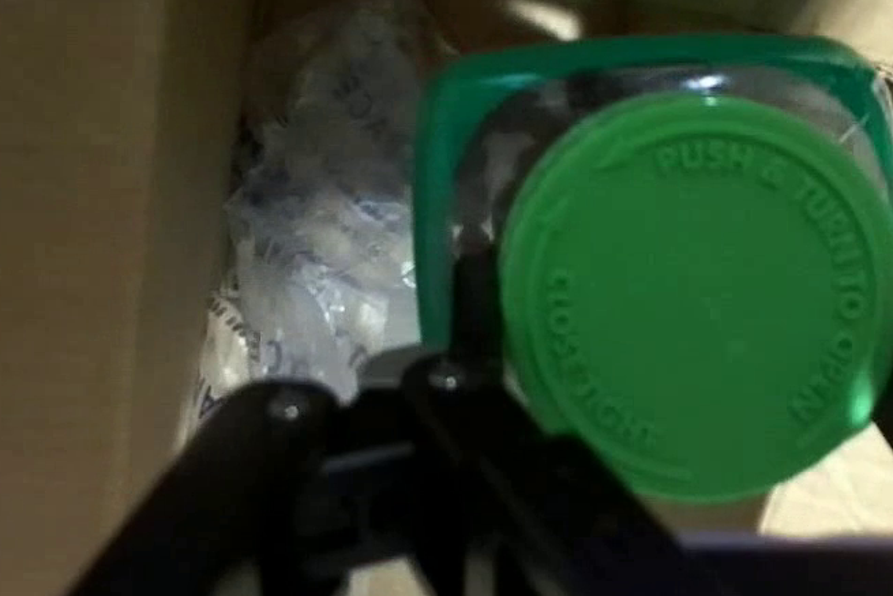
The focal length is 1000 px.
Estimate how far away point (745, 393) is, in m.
0.141
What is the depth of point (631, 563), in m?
0.084
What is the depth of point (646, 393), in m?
0.141
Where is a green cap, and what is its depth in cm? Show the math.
Location: (702, 258)
Opposite edges: (703, 96), (703, 501)
Apparent size = 501 - 96 = 405 px
Actual size: about 5.8 cm
Depth = focal length * actual size / apparent size = 1000 * 5.8 / 405 = 14.3 cm
